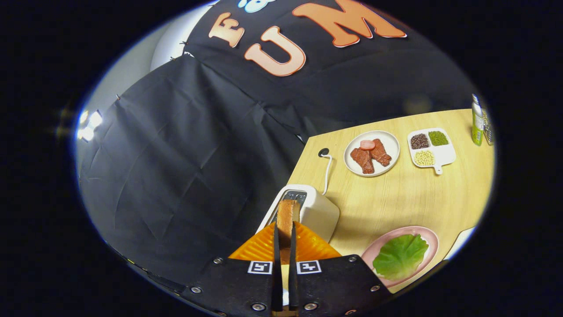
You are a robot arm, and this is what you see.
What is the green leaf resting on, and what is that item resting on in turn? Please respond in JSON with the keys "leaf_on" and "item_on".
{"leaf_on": "pink plate", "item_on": "table"}
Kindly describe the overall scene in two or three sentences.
A circular wide-angle view shows a light wooden table holding a white toaster, a plate of reddish-brown food, a divided white dish with small portions of food, and a pink plate with a green leaf. Black fabric covers the background, with large decorative letters near the top. The gripper, with orange parts and black-and-white square markers, is visible at the bottom.
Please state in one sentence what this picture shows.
The picture shows a wrist or gripper camera's view of a light wooden table with a white toaster, plates of food and a divided dish, with the gripper's jaws in the foreground.
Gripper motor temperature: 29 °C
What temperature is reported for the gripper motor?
The gripper motor temperature is reported as 29 °C.
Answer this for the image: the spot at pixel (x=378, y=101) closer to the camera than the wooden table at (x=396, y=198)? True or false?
false
